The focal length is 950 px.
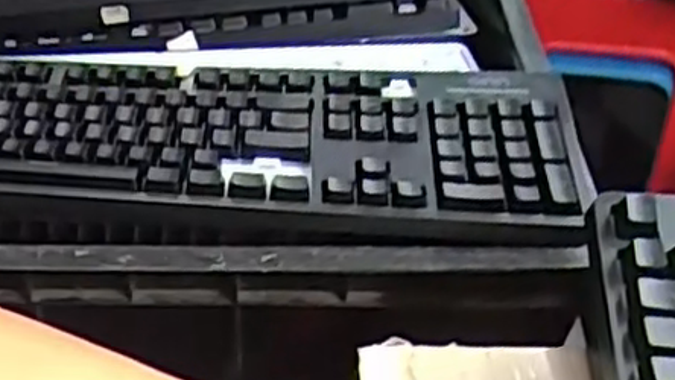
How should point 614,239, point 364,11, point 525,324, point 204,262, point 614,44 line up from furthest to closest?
point 614,44 → point 364,11 → point 525,324 → point 204,262 → point 614,239

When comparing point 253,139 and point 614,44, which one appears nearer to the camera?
point 253,139

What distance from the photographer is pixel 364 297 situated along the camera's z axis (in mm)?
559

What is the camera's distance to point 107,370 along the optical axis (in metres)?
0.342

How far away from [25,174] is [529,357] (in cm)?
29.9

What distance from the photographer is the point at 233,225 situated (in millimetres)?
533

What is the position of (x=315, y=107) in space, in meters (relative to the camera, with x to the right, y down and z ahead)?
(-0.014, -0.050, 0.591)

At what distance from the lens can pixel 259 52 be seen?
2.250 feet

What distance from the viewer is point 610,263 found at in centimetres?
45.7

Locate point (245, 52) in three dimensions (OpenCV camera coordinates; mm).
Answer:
(-66, -97, 684)

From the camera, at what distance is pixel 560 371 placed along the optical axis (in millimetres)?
536

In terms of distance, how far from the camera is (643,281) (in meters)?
0.434

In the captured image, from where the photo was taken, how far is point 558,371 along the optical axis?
0.536 m

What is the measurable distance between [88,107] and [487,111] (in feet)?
0.781

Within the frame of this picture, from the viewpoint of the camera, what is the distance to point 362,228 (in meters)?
0.534

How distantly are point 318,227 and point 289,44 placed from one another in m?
0.224

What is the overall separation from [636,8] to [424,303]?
0.744m

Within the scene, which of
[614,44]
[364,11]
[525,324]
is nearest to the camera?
[525,324]

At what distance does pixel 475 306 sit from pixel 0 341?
1.000 feet

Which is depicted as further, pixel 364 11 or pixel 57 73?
pixel 364 11

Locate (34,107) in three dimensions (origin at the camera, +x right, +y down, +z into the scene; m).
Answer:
(-0.185, -0.052, 0.568)

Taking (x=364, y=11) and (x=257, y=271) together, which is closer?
(x=257, y=271)
